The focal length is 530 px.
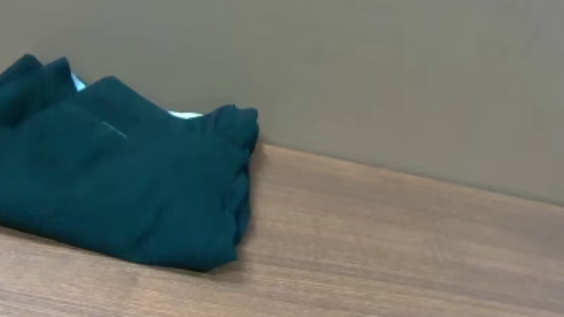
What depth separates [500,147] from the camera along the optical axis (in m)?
0.639

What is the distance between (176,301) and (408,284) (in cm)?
20.0

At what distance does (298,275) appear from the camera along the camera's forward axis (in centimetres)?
41.6

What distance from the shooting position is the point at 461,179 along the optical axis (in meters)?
0.659

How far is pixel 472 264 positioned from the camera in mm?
493

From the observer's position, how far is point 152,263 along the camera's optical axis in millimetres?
386

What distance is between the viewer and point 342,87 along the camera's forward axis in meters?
0.606

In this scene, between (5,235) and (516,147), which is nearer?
(5,235)

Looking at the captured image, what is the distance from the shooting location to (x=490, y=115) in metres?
0.619

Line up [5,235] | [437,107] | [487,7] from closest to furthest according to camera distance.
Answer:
[5,235] → [487,7] → [437,107]

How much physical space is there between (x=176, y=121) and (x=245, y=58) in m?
0.109

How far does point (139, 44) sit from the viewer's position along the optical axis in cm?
58.5

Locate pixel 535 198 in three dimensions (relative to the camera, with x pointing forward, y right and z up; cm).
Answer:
(67.0, 32.3, -5.2)

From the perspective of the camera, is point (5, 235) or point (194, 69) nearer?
point (5, 235)

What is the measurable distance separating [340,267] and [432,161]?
0.262 meters

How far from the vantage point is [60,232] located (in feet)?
1.253

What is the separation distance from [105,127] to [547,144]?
1.662 ft

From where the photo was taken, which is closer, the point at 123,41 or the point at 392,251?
the point at 392,251

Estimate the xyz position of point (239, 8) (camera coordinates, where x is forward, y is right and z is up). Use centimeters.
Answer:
(56.7, -4.6, 15.9)

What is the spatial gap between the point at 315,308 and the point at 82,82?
0.392 metres

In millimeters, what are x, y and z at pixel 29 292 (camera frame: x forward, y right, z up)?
(334, -166, -88)

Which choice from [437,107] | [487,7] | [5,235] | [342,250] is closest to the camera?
[5,235]

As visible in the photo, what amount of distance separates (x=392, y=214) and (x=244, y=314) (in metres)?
0.237
